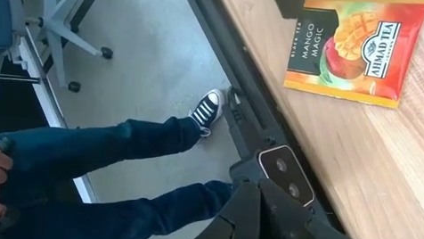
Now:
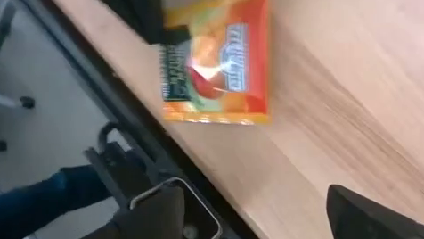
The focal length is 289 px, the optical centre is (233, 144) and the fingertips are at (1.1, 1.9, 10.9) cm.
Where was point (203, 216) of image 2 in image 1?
[302, 182]
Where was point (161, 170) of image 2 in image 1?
[270, 137]
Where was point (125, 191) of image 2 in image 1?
[248, 145]
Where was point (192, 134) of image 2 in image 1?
[305, 108]
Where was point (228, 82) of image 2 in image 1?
[369, 69]
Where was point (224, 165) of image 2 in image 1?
[325, 144]
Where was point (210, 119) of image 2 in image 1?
[331, 97]
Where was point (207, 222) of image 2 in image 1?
[305, 188]
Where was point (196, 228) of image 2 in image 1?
[298, 190]
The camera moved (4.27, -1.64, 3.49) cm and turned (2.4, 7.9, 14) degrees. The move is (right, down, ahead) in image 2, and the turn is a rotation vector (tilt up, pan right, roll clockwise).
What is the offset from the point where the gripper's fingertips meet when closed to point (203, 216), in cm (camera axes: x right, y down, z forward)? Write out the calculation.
Same point in image 1: (302, 182)
Lens distortion: small
Without the rotation = (302, 182) rotated by (-2.4, -7.9, -14) degrees = (270, 180)
Parallax in x = 270 - 203 = 67 px
Pixels from centre = 270 - 233 = 37 px
Depth = (focal length * move right - pixels from centre * move ahead) / parallax = (289 * 4.27 - 37 * 3.49) / 67 = (1234.03 - 129.13) / 67 = 1104.9 / 67 = 16.5 cm
Right of the camera = (x - centre x) * depth / focal length = (203 - 233) * 16.5 / 289 = -1.7 cm
Down from the camera = (y - centre y) * depth / focal length = (216 - 144) * 16.5 / 289 = 4.1 cm
From the fingertips = (right, down, depth) - fingertips = (-1.7, 4.1, 16.5) - (1.1, 1.9, 10.9) = (-2.8, 2.2, 5.6) cm
Is that point where the fingertips would close? no
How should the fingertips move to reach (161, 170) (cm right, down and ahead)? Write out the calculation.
Same point in image 1: (270, 137)
Lens distortion: small
Without the rotation = (270, 137) rotated by (-2.4, -7.9, -14) degrees = (229, 145)
Parallax in x = 229 - 161 = 68 px
Pixels from centre = 229 - 233 = -4 px
Depth = (focal length * move right - pixels from centre * move ahead) / parallax = (289 * 4.27 - (-4) * 3.49) / 68 = (1234.03 - (-13.96)) / 68 = 1247.99 / 68 = 18.4 cm
Right of the camera = (x - centre x) * depth / focal length = (161 - 233) * 18.4 / 289 = -4.6 cm
Down from the camera = (y - centre y) * depth / focal length = (170 - 144) * 18.4 / 289 = 1.7 cm
From the fingertips = (right, down, depth) - fingertips = (-4.6, 1.7, 18.4) - (1.1, 1.9, 10.9) = (-5.7, -0.2, 7.5) cm
Is that point where the fingertips would close? no
